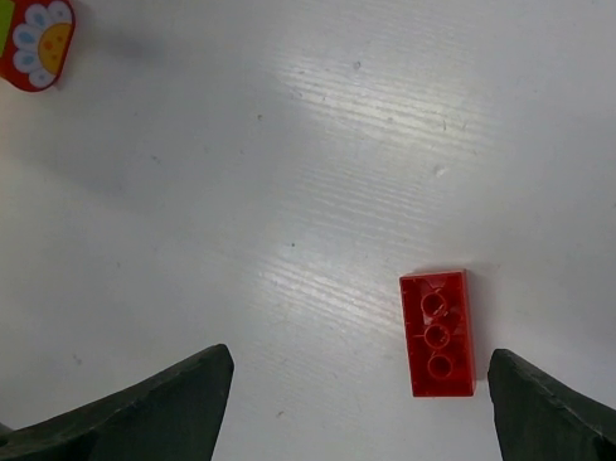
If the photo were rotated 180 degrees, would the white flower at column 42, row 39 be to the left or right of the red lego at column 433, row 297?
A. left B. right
B

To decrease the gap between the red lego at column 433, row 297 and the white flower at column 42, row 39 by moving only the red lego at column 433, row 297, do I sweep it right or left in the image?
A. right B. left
B

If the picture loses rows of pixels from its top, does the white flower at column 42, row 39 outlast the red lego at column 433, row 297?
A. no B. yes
A

